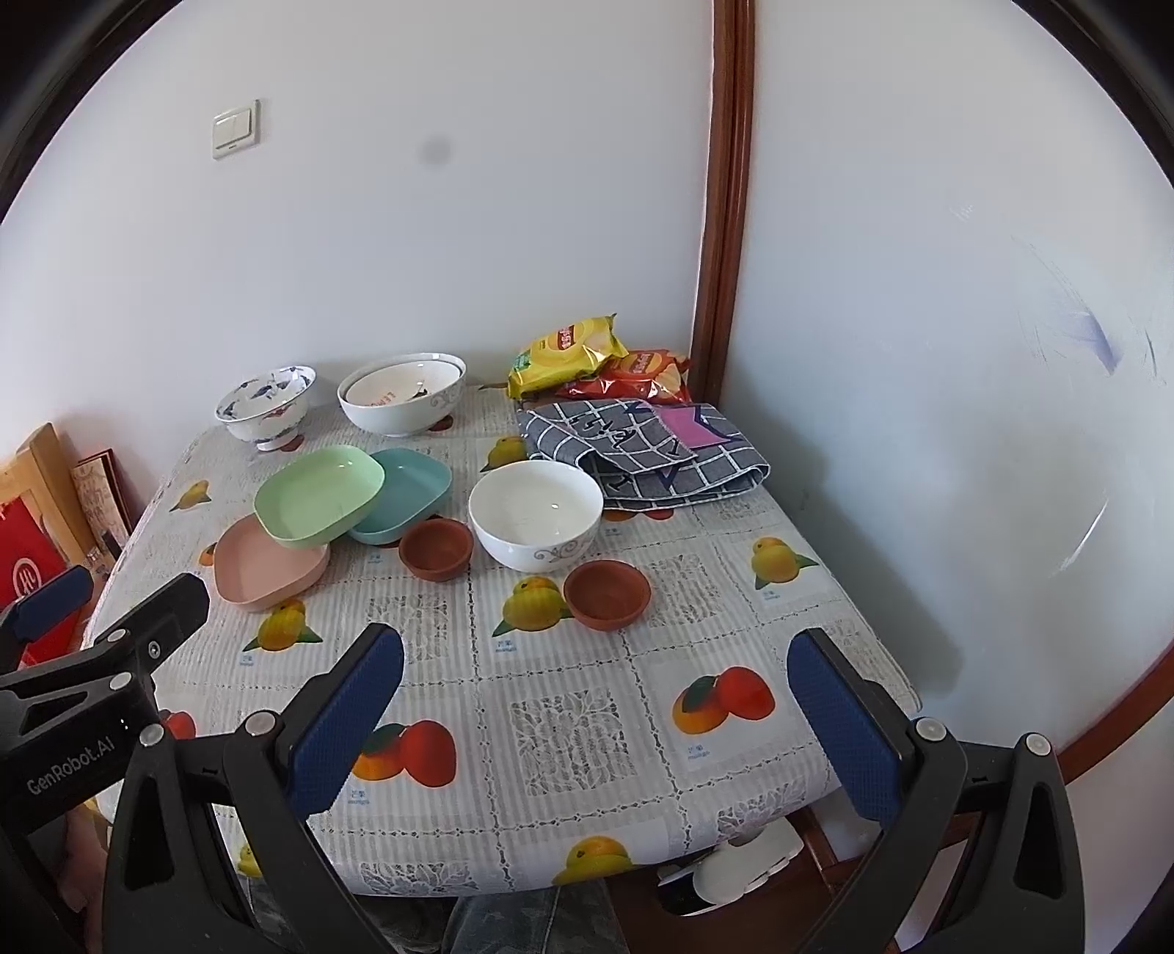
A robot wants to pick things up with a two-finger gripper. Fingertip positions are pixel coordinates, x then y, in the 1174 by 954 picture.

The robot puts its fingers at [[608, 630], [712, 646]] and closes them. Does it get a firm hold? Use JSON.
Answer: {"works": false, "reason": "finger_hits_object"}

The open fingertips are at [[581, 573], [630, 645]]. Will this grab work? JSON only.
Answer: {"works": false, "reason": "blocked"}

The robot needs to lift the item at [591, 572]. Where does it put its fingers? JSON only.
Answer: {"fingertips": [[558, 614], [654, 608]]}

